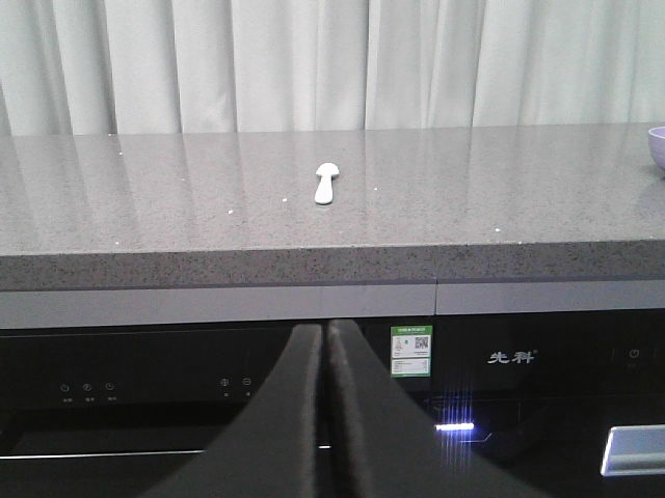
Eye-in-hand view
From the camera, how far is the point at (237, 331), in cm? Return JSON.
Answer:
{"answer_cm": 56.0}
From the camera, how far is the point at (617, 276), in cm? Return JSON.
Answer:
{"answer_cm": 53.0}
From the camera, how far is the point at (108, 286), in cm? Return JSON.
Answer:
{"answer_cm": 53.1}
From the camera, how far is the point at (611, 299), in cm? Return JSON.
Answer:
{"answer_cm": 54.8}
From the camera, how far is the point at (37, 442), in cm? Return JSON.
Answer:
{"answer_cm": 59.5}
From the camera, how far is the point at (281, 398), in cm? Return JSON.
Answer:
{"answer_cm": 8.5}
